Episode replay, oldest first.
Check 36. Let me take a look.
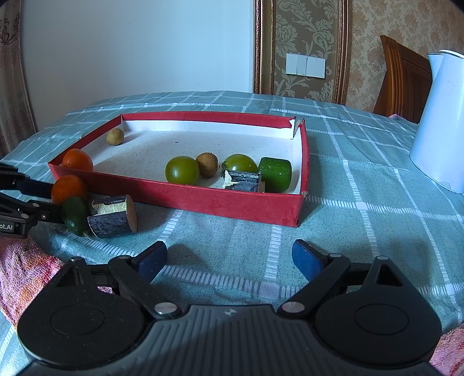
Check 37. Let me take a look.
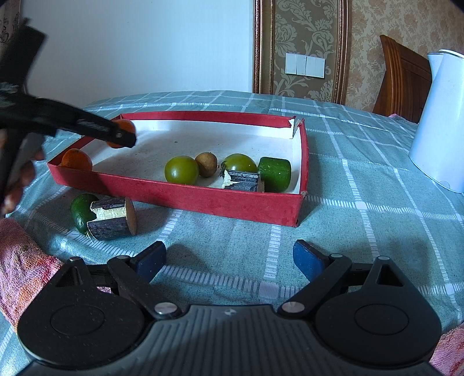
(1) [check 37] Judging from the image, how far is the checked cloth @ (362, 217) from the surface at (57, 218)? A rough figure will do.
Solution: I'd say 32 centimeters.
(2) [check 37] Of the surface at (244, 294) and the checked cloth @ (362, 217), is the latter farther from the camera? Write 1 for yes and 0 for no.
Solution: 1
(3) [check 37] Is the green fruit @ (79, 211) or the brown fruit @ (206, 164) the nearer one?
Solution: the green fruit
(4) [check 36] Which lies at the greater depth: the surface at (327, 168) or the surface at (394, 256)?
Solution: The more distant is the surface at (327, 168).
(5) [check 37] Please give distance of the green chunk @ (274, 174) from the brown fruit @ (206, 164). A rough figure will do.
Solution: About 7 centimeters, straight-line.
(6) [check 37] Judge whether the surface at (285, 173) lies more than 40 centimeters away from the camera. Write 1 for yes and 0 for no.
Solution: 0
